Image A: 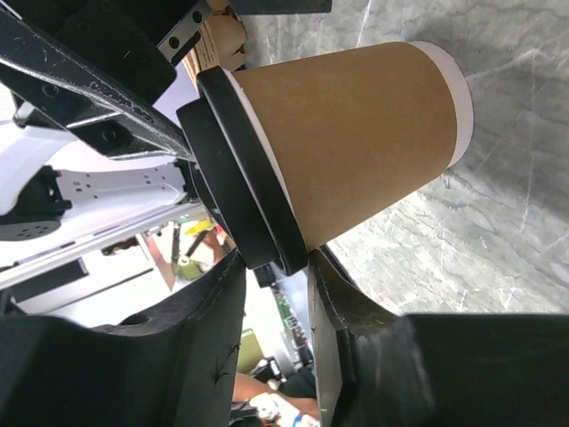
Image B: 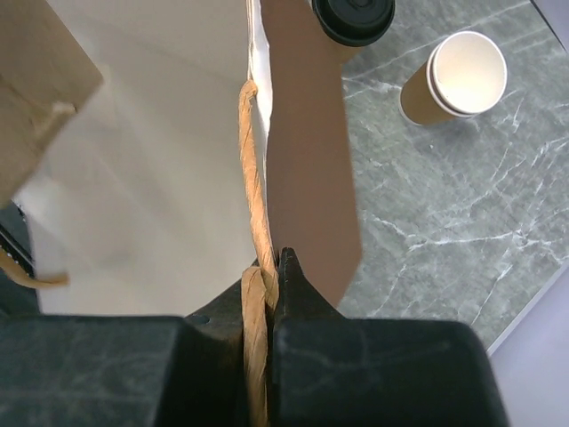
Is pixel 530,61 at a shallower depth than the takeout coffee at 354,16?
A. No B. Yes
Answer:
A
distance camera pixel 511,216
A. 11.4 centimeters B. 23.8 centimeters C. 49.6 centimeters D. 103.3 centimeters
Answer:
C
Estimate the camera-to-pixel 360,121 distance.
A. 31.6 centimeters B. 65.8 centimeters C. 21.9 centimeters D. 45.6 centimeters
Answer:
D
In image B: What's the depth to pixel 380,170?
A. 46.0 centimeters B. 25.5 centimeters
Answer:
A
